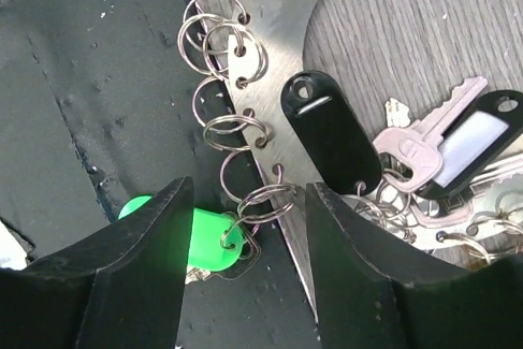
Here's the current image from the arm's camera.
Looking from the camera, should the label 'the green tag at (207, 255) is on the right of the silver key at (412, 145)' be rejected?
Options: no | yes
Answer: yes
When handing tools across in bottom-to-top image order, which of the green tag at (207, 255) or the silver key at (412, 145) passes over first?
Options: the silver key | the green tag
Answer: the green tag
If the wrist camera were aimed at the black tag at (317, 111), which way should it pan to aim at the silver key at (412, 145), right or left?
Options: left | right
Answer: right
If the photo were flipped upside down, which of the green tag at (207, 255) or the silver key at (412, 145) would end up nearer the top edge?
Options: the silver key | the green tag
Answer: the green tag
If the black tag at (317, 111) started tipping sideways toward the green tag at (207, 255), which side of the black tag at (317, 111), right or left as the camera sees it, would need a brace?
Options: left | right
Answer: left
